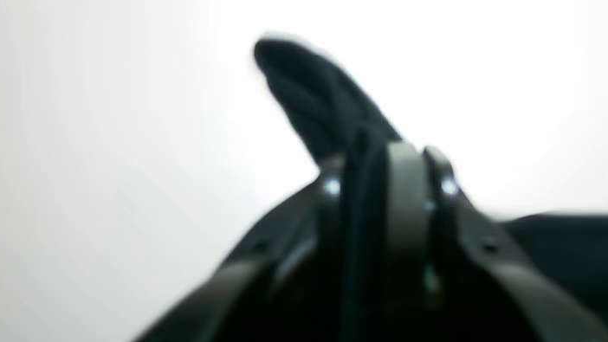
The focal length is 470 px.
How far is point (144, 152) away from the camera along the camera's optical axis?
0.272m

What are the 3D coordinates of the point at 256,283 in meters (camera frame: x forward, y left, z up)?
(0.078, 0.007, -0.019)

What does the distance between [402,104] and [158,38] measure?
0.149 m

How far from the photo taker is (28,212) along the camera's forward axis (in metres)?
0.263

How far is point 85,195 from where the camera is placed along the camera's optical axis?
26.4 cm

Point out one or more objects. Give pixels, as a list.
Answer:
- t-shirt (315,96)

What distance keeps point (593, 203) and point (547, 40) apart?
109mm

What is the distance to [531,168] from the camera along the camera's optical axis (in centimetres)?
25.0

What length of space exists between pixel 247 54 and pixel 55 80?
0.107m

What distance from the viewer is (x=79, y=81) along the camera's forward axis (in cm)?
29.2

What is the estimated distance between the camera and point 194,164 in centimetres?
26.6

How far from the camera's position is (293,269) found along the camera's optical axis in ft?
0.279

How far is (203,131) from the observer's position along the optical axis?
27.4cm

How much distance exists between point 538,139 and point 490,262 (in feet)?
0.686

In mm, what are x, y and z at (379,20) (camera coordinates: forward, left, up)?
(295, -48, 93)
